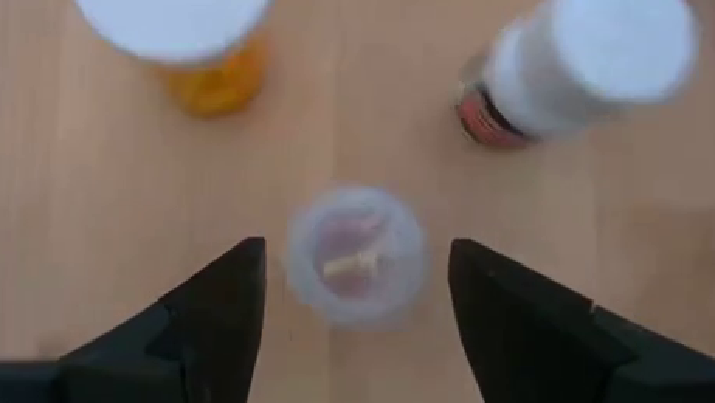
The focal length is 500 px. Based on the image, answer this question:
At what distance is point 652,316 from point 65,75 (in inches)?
8.16

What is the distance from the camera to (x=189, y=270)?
153 mm

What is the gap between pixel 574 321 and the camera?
0.244 ft

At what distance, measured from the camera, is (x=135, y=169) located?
0.155m

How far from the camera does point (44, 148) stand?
0.497 ft

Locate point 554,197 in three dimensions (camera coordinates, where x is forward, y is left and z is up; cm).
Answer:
(17.3, -6.4, 0.1)

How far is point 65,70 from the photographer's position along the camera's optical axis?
0.155 m

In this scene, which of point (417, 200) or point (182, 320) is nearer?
point (182, 320)

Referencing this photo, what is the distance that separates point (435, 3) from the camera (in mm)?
176

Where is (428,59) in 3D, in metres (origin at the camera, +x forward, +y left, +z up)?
(0.173, -0.024, 0.048)

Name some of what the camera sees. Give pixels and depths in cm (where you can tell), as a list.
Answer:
- orange bottle (180,3): 10.0 cm
- small clear bottle (357,256)

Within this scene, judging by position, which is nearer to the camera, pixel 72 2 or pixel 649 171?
pixel 72 2

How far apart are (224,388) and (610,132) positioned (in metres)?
0.157

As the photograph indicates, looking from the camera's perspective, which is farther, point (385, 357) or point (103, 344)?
point (385, 357)

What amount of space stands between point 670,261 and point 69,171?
199 mm

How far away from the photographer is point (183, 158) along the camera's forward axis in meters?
0.157

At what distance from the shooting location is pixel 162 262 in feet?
0.500
